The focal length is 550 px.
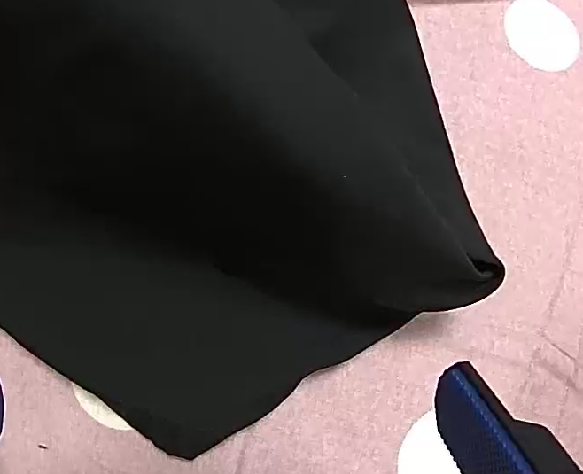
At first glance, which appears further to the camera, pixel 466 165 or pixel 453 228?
pixel 466 165

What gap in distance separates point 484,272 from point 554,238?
119 mm

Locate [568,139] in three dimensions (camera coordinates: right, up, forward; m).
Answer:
(0.203, 0.067, 0.354)

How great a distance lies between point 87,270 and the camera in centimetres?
28.1

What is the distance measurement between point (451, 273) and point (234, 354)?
0.397 feet

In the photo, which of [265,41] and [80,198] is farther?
[80,198]

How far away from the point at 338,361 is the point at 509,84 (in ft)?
0.75

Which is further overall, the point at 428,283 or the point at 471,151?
the point at 471,151

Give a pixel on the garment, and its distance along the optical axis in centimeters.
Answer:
(128, 64), 16.9 centimeters

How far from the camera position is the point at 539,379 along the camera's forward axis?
316mm

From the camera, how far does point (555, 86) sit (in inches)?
14.28

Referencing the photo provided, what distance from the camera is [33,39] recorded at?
6.49 inches

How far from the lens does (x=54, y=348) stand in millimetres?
275

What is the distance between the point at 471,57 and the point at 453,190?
0.15 metres

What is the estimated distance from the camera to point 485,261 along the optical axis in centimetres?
25.2

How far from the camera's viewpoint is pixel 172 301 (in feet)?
0.94

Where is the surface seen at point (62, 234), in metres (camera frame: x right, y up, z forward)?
(-0.122, 0.001, 0.273)

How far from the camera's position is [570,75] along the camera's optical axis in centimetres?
36.6
